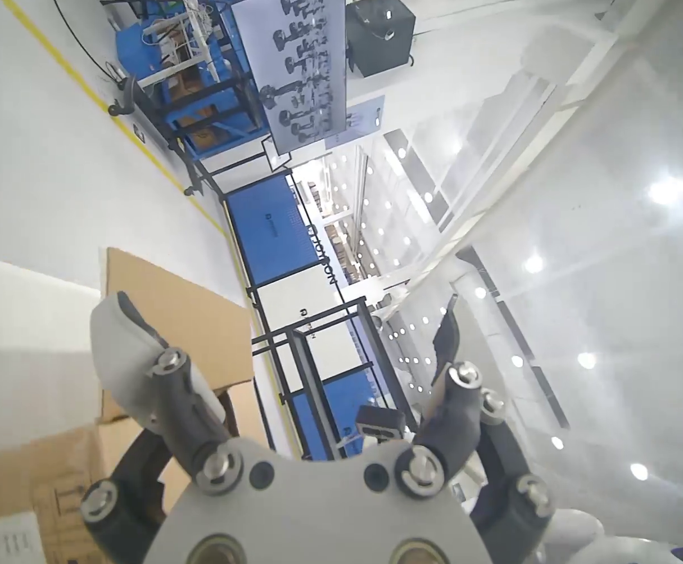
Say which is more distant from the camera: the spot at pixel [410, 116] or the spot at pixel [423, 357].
Looks like the spot at pixel [423, 357].
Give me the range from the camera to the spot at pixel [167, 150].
Approximately 7.9 feet.
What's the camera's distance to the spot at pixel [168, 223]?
It's 6.6 feet away.
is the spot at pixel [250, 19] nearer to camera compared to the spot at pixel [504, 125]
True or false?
true
